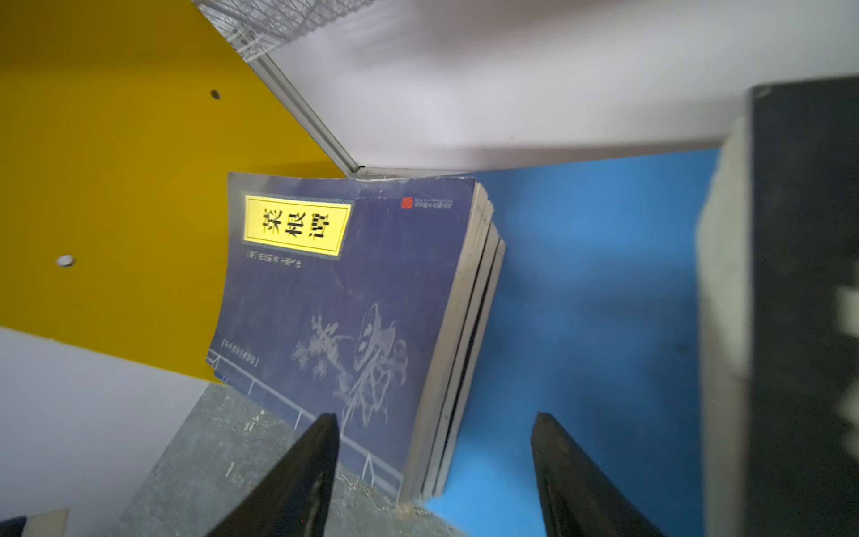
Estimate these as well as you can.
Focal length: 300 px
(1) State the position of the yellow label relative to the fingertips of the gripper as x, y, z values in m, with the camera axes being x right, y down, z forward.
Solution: (-0.089, -0.071, 0.104)
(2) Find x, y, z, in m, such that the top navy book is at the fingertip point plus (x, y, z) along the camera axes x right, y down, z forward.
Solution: (-0.050, -0.055, 0.078)
